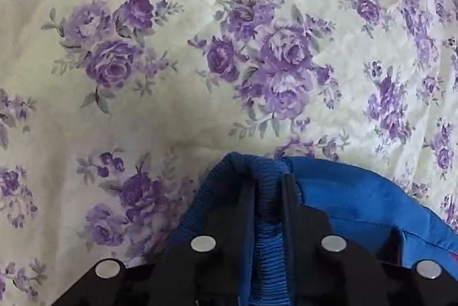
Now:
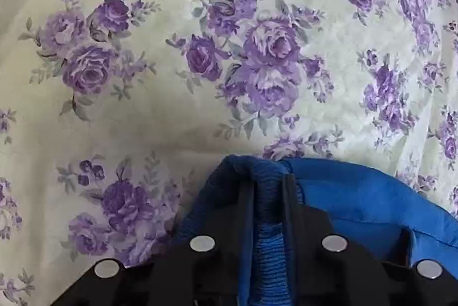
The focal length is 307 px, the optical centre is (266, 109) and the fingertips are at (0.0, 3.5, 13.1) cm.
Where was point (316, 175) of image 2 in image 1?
[315, 175]
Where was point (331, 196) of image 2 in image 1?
[328, 196]
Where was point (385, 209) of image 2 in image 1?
[378, 209]
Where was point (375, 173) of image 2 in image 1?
[372, 175]
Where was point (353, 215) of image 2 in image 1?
[348, 214]
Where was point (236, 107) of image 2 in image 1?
[252, 108]
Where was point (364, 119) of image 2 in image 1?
[367, 126]
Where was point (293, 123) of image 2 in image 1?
[304, 126]
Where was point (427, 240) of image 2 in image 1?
[414, 240]
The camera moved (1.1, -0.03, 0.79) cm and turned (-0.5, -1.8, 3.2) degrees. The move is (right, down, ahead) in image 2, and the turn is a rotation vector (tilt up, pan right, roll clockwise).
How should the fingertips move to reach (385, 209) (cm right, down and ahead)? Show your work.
Same point in image 1: (378, 209)
Lens distortion: too large to triangulate
Depth by eye ≈ 15.2 cm
Right of the camera ≈ 6.5 cm
Down from the camera ≈ 5.5 cm
Offset = (right, down, depth) - fingertips = (6.5, 5.5, 15.2) - (0.0, 3.5, 13.1) = (6.5, 2.0, 2.1) cm
Between the fingers? no
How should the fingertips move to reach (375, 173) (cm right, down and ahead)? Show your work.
Same point in image 1: (372, 175)
Lens distortion: too large to triangulate
Depth by eye ≈ 15.5 cm
Right of the camera ≈ 5.9 cm
Down from the camera ≈ 3.4 cm
Offset = (right, down, depth) - fingertips = (5.9, 3.4, 15.5) - (0.0, 3.5, 13.1) = (5.9, -0.1, 2.4) cm
Between the fingers? no
